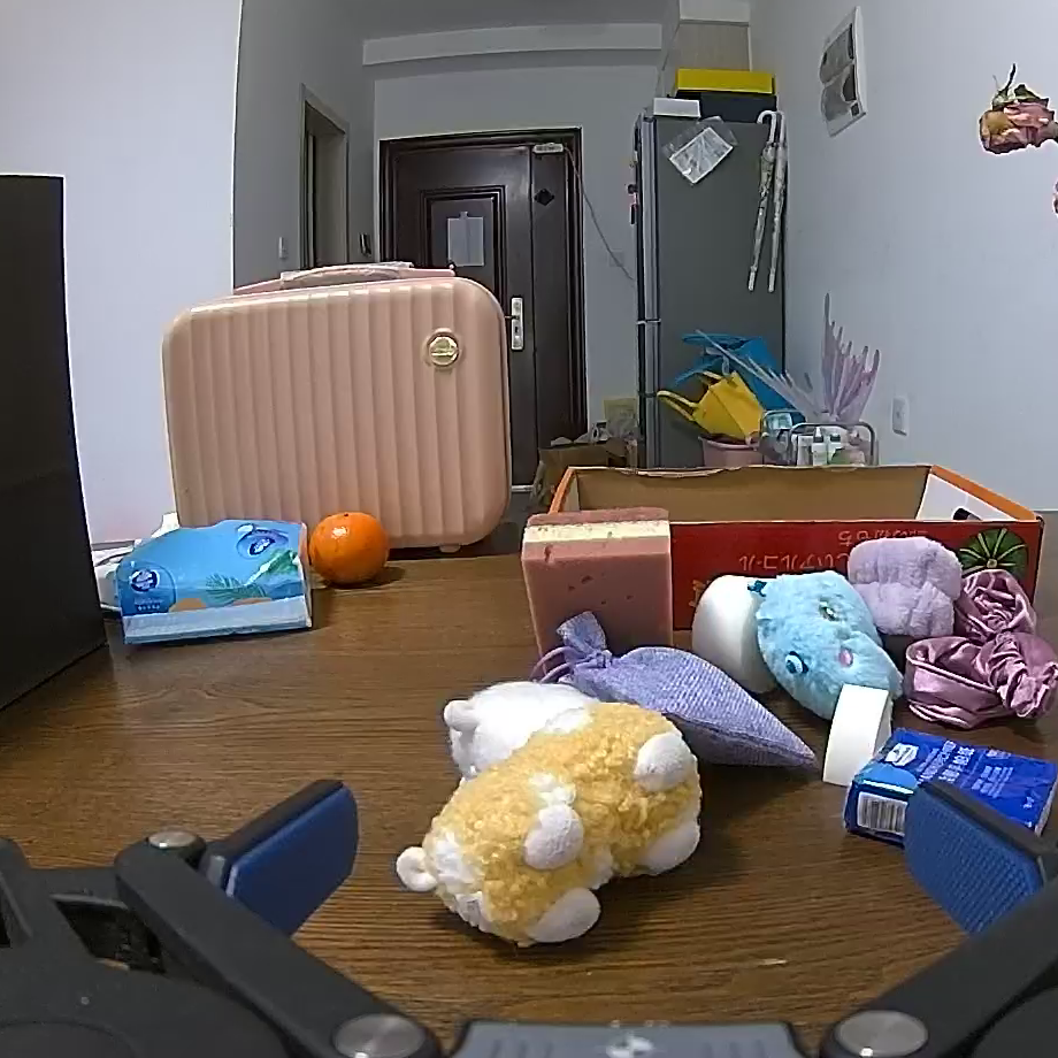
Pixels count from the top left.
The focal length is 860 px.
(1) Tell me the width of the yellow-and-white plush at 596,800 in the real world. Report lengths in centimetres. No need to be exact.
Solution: 5 centimetres
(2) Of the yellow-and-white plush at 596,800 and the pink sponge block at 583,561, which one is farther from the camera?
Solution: The pink sponge block
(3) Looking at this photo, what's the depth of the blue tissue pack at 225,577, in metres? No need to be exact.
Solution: 0.52 metres
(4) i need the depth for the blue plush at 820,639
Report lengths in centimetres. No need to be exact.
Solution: 39 centimetres
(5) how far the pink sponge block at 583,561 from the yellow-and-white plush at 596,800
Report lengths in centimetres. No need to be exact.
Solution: 15 centimetres
